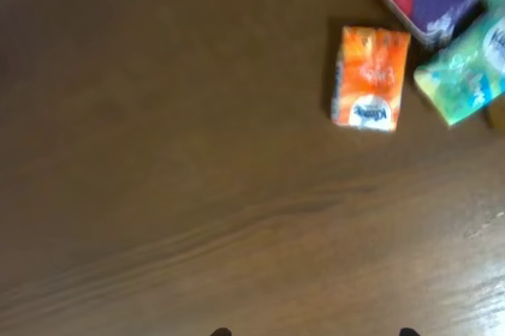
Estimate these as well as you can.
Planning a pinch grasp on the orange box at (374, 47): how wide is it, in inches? 2.1 in
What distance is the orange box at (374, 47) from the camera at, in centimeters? 31.1 cm
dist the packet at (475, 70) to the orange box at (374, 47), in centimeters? 7.9 cm
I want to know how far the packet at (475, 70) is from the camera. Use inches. 11.6 in
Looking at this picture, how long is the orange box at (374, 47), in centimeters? 7.8 cm
